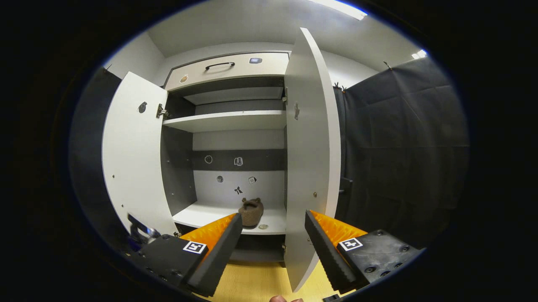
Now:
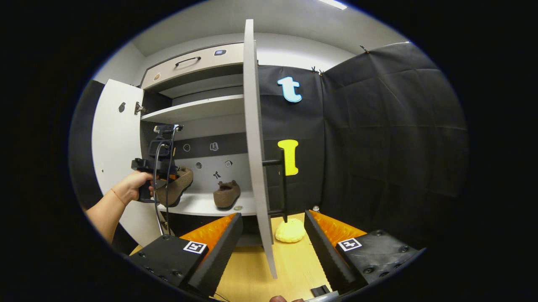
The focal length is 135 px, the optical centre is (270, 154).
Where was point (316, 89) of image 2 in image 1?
[339, 107]
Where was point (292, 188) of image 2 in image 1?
hidden
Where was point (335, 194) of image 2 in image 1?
[351, 213]
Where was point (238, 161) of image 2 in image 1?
[262, 178]
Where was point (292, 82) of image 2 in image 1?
hidden
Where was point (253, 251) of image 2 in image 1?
[268, 265]
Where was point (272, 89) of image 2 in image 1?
hidden
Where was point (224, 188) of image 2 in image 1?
[248, 206]
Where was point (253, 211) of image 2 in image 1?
[280, 230]
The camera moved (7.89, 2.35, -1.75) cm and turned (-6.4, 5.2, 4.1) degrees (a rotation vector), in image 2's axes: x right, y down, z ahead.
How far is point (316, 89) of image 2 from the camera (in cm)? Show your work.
Same point in image 1: (339, 107)
Lens distortion: too large to triangulate
Depth by eye ≈ 113.6 cm
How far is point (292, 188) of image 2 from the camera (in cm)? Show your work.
Same point in image 1: hidden, so can't triangulate
Depth by eye ≈ 119.1 cm
